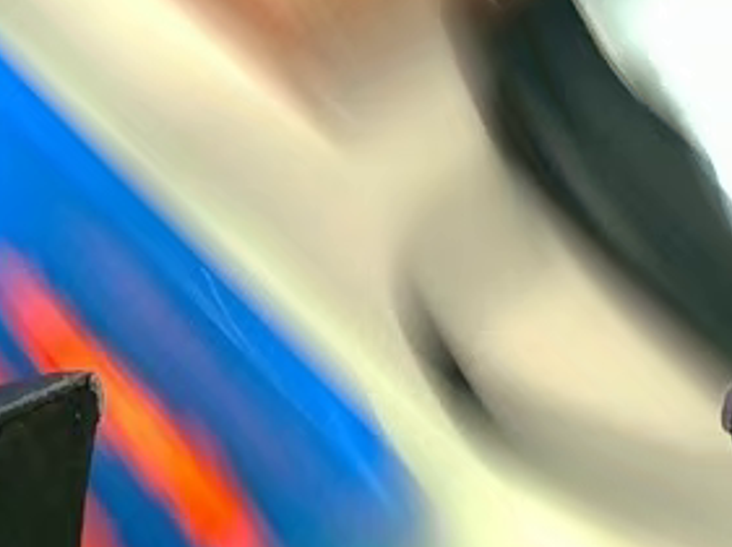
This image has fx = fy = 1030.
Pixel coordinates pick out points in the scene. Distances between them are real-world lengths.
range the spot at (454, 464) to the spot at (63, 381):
202 millimetres
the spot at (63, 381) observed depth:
92 millimetres
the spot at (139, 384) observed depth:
250 millimetres
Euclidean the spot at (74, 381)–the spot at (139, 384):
159 millimetres
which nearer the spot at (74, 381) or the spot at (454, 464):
the spot at (74, 381)
